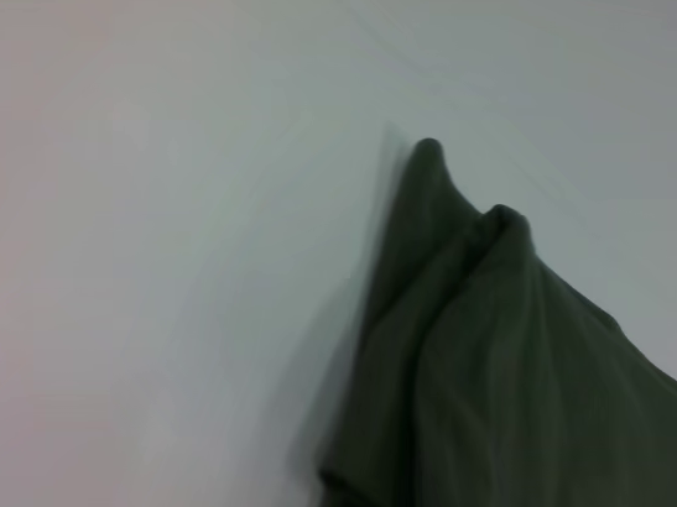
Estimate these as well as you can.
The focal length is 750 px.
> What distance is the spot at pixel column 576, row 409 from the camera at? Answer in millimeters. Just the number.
317
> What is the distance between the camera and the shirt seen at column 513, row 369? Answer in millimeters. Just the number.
270
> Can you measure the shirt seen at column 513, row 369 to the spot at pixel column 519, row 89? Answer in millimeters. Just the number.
204
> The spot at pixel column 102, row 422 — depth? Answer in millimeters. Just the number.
191
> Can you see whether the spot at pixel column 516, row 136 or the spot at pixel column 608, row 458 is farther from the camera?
spot at pixel column 516, row 136
